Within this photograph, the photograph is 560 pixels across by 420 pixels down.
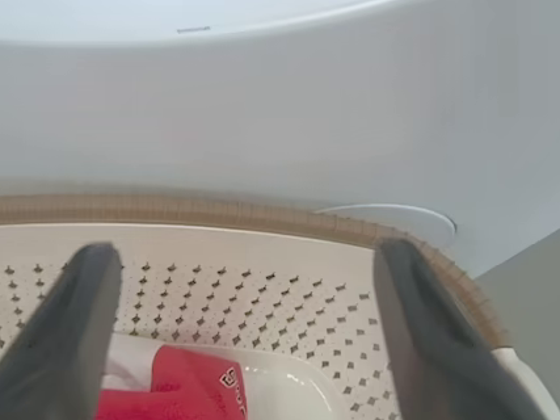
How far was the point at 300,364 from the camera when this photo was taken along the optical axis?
35.8 cm

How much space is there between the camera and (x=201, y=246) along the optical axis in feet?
0.97

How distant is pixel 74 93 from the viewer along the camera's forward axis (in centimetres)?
21.0

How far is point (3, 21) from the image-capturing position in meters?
0.18

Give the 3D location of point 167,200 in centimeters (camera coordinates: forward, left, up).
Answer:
(28.2, 5.0, 0.4)

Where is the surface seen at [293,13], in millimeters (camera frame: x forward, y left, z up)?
(188, -4, 58)

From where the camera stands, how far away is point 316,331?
33.7 centimetres

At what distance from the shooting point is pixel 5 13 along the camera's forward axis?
0.605ft

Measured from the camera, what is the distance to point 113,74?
0.20m

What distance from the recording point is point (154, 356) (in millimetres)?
361

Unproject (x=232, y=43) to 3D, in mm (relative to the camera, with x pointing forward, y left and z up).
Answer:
(195, 14, 51)

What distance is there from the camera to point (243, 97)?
0.22 metres
